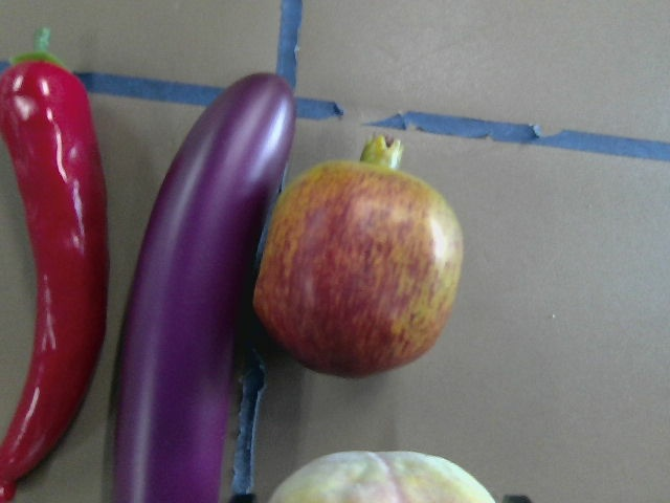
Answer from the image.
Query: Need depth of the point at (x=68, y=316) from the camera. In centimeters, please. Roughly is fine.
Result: ~21 cm
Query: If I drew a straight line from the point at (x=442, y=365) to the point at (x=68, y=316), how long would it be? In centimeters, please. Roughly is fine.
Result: ~18 cm
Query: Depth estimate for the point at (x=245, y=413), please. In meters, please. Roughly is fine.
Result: ~0.23 m
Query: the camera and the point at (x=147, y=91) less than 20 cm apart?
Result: no
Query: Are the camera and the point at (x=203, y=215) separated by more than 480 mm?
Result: no
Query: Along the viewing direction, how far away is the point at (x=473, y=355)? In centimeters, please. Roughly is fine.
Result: ~25 cm
